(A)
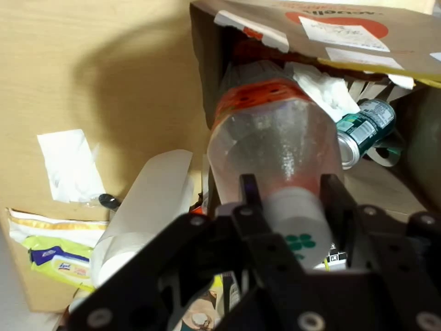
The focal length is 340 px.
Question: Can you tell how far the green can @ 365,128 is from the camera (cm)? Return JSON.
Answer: {"value_cm": 43.1}

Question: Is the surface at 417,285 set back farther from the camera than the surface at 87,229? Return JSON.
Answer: {"value": false}

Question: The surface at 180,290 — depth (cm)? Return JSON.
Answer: {"value_cm": 10.8}

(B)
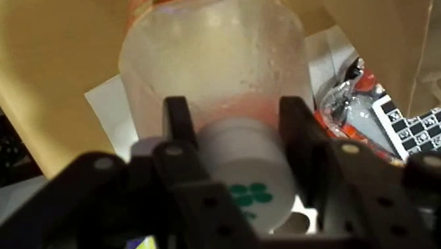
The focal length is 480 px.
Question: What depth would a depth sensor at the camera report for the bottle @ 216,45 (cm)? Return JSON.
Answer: {"value_cm": 18.0}

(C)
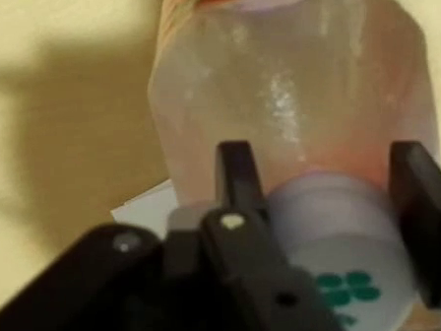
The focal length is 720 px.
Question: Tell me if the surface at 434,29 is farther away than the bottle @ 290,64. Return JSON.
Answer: {"value": true}

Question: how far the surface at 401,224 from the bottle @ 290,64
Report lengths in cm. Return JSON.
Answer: {"value_cm": 5.1}

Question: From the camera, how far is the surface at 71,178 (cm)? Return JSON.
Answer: {"value_cm": 49.2}

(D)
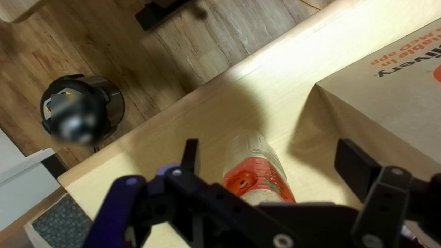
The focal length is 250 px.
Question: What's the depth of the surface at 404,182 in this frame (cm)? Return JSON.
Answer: {"value_cm": 10.7}

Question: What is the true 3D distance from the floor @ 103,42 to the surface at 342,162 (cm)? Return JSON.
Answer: {"value_cm": 128.1}

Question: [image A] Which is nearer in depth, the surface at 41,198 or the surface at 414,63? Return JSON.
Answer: {"value": "surface at 414,63"}

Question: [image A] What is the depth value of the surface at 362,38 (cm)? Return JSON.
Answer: {"value_cm": 37.4}

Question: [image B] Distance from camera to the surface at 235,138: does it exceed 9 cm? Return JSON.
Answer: {"value": true}

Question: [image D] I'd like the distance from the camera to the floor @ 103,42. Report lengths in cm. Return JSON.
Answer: {"value_cm": 118.9}

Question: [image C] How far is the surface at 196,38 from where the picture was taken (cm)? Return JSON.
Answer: {"value_cm": 19.4}

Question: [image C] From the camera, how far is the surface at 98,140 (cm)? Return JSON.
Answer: {"value_cm": 47.7}

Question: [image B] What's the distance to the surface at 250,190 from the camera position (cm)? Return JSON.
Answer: {"value_cm": 15.4}

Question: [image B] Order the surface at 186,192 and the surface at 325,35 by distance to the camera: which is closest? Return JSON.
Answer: {"value": "surface at 186,192"}

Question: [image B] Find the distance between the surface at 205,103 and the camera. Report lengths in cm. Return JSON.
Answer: {"value_cm": 17.3}

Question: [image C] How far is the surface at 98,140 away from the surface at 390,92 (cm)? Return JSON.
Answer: {"value_cm": 31.5}

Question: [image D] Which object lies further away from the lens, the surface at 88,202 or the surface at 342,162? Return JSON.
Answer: {"value": "surface at 88,202"}

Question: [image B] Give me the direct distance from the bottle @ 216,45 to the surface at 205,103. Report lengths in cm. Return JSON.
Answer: {"value_cm": 2.4}

